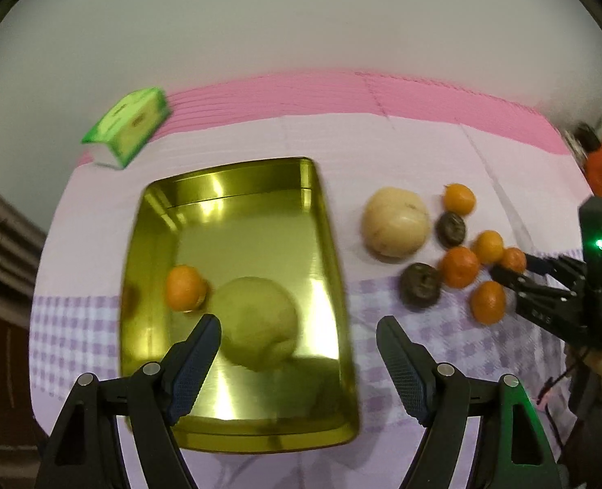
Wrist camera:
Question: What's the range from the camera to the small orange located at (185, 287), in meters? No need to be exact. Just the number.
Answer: 0.19

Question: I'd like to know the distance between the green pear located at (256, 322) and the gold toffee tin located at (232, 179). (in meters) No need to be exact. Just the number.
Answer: 0.15

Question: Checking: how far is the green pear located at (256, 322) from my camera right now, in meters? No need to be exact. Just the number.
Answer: 0.14

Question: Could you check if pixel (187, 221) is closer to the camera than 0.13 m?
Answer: Nope

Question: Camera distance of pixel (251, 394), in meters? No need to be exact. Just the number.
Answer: 0.18

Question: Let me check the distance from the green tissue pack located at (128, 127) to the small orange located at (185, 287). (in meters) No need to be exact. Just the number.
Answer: 0.27

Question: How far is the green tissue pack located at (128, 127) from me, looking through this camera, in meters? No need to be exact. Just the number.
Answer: 0.27

